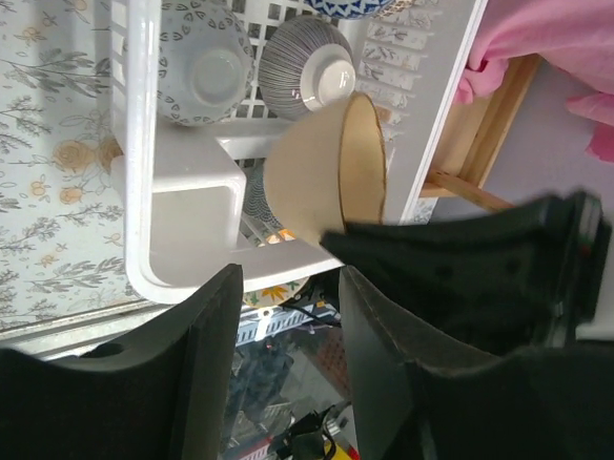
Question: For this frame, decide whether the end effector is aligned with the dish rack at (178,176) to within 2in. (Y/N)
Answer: N

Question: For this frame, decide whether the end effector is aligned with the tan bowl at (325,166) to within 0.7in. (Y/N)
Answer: N

